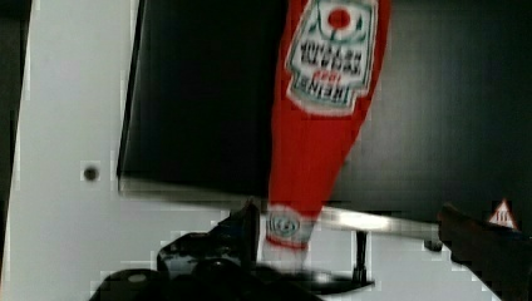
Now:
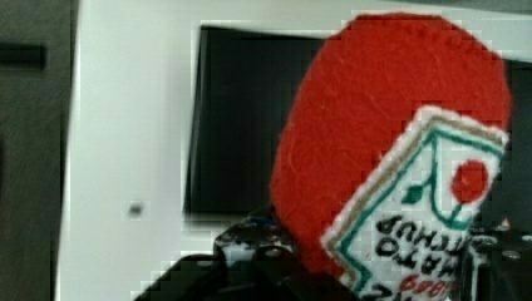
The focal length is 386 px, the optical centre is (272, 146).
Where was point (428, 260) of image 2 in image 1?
moved
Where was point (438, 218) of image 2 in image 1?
moved
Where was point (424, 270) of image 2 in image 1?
moved
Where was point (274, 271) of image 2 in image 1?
on the gripper
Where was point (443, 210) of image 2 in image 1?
moved
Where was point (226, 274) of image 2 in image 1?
on the gripper
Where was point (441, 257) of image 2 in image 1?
moved
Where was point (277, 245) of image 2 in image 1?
on the gripper
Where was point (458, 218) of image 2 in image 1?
moved
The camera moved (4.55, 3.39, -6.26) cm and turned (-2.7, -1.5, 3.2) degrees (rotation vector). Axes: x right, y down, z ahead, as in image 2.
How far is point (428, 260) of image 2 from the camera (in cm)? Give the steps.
In image 1: it moved, so can't triangulate
Depth ≈ 12.0 cm
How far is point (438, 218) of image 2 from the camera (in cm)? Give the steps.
In image 1: it moved, so can't triangulate
Depth ≈ 11.8 cm
